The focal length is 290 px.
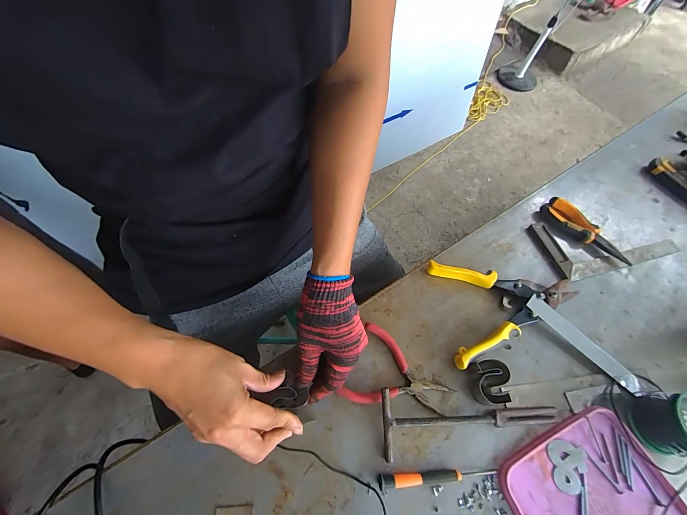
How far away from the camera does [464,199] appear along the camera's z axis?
5.089ft

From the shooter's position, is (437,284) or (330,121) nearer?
(330,121)

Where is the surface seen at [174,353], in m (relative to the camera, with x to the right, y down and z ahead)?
(-0.161, 0.091, 0.274)

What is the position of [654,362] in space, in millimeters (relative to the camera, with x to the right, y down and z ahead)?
(457, 154, 423)

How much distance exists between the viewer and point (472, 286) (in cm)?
46.1

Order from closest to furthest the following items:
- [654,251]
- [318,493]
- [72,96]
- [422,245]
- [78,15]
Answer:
[78,15], [72,96], [318,493], [654,251], [422,245]

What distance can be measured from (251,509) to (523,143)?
86.46 inches

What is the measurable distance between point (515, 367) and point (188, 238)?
1.548ft

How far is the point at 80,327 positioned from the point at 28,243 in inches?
3.80

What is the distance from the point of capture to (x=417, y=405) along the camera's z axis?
37.2cm

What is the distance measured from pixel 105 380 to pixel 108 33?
126.7 cm

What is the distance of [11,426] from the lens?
0.952m

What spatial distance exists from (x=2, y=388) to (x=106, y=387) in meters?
0.357

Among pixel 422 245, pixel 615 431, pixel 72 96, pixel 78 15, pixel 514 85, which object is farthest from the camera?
pixel 514 85

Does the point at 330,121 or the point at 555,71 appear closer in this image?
the point at 330,121

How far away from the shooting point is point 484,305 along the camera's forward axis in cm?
45.1

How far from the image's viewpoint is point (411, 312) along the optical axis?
0.435 metres

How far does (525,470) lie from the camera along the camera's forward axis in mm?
346

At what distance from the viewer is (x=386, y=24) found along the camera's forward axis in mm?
279

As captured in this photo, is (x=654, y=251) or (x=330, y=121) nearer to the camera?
(x=330, y=121)

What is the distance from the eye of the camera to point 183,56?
0.197 metres

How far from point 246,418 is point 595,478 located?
0.417 metres

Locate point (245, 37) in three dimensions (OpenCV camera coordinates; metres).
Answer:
(-0.067, -0.151, 0.199)
